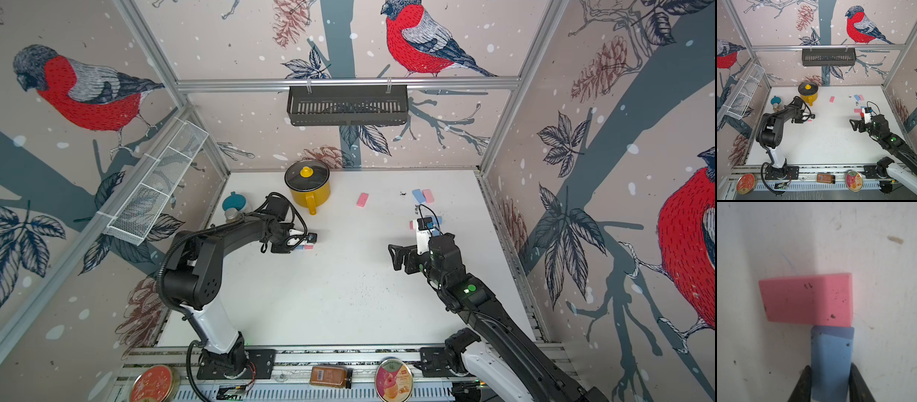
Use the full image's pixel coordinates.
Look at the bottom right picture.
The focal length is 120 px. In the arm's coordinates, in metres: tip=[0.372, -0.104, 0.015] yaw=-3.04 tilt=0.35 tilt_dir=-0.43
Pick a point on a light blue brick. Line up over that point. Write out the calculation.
Light blue brick: at (831, 349)
Spot straight below the gripper: (830, 369)
Error right in the picture ≈ 0.004 m
Error up in the picture ≈ 0.027 m
Picture right, in the arm's axes = (cos(yaw), sin(yaw)) = (cos(-3.04), sin(-3.04)) = (-0.995, -0.101)
Picture up, in the arm's axes = (-sin(yaw), cos(yaw)) = (0.101, -0.995)
Move = error right · picture right + error up · picture up = 0.004 · (-0.995, -0.101) + 0.027 · (0.101, -0.995) = (-0.001, -0.027) m
Target = tip + move = (0.372, -0.104) + (-0.001, -0.027) = (0.371, -0.131) m
Distance to move = √((-0.001)² + (-0.027)²) = 0.027 m
Lined up before moving (within 0.02 m)? 0.027 ≥ 0.02, so no
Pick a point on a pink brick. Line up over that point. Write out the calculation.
Pink brick: at (806, 299)
Spot straight below the gripper: (830, 369)
Error right in the picture ≈ -0.011 m
Error up in the picture ≈ 0.056 m
Picture right, in the arm's axes = (cos(yaw), sin(yaw)) = (cos(-3.04), sin(-3.04)) = (-0.995, -0.101)
Picture up, in the arm's axes = (-sin(yaw), cos(yaw)) = (0.101, -0.995)
Move = error right · picture right + error up · picture up = -0.011 · (-0.995, -0.101) + 0.056 · (0.101, -0.995) = (0.017, -0.055) m
Target = tip + move = (0.372, -0.104) + (0.017, -0.055) = (0.389, -0.159) m
Distance to move = √(0.017² + (-0.055)²) = 0.058 m
Lined up before moving (within 0.02 m)? 0.058 ≥ 0.02, so no
